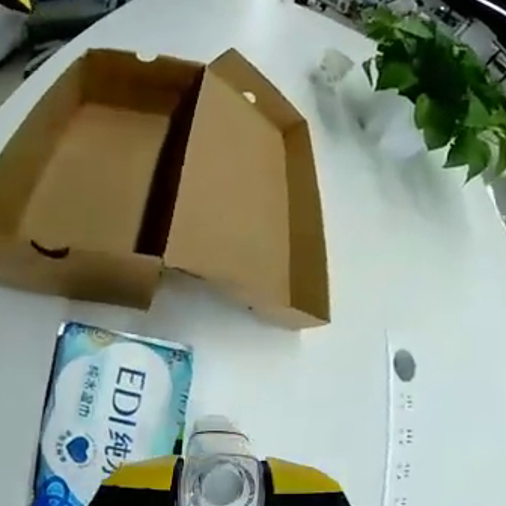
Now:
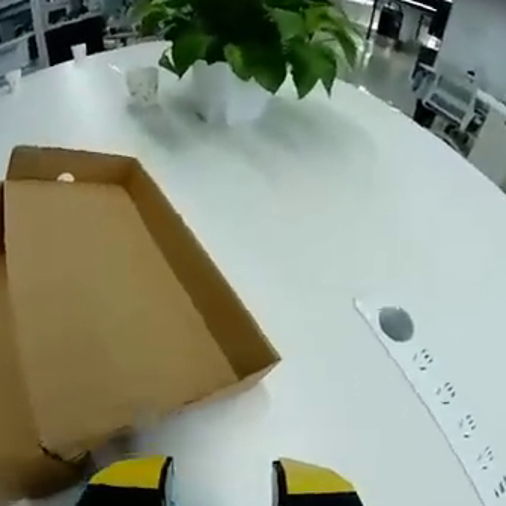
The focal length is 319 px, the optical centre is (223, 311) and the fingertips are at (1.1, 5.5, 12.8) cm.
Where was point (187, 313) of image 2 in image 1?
[282, 251]
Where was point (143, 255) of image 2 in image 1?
[276, 193]
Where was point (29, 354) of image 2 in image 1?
[181, 197]
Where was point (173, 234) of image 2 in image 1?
[305, 197]
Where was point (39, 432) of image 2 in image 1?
[163, 249]
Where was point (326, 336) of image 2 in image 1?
[357, 336]
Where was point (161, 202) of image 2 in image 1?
[310, 170]
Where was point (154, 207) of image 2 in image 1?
[302, 168]
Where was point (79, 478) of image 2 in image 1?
[135, 304]
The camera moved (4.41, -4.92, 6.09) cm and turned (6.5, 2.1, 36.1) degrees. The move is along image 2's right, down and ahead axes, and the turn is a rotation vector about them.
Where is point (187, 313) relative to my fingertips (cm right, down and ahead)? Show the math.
In image 1: (282, 251)
Lens distortion: small
With the camera's turn undone = (282, 251) rotated by (-6.5, -2.1, -36.1) degrees = (235, 267)
Shift in x = 235 − 187 = 48 px
Pixels from centre = 235 − 223 = 12 px
Depth = (focal length × move right − pixels from centre × move ahead) ÷ shift = (319 × 4.41 − 12 × 6.09) ÷ 48 = (1406.79 − 73.08) ÷ 48 = 1333.71 ÷ 48 = 27.8 cm
Right of the camera = (x − centre x) × depth ÷ focal length = (187 − 223) × 27.8 ÷ 319 = -3.1 cm
Down from the camera = (y − centre y) × depth ÷ focal length = (313 − 311) × 27.8 ÷ 319 = 0.2 cm
From the fingertips = (right, down, depth) − fingertips = (-3.1, 0.2, 27.8) − (1.1, 5.5, 12.8) = (-4.2, -5.3, 15.0) cm
Is that point where the fingertips would close? no
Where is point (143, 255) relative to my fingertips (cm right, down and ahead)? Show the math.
In image 1: (276, 193)
Lens distortion: small
With the camera's turn undone = (276, 193) rotated by (-6.5, -2.1, -36.1) degrees = (197, 226)
Shift in x = 197 − 143 = 54 px
Pixels from centre = 197 − 223 = -26 px
Depth = (focal length × move right − pixels from centre × move ahead) ÷ shift = (319 × 4.41 − (-26) × 6.09) ÷ 54 = (1406.79 − (-158.34)) ÷ 54 = 1565.13 ÷ 54 = 29.0 cm
Right of the camera ≈ -7.5 cm
Down from the camera ≈ -5.3 cm
From the fingertips = (right, down, depth) − fingertips = (-7.5, -5.3, 29.0) − (1.1, 5.5, 12.8) = (-8.6, -10.8, 16.2) cm
Is that point where the fingertips would close? no
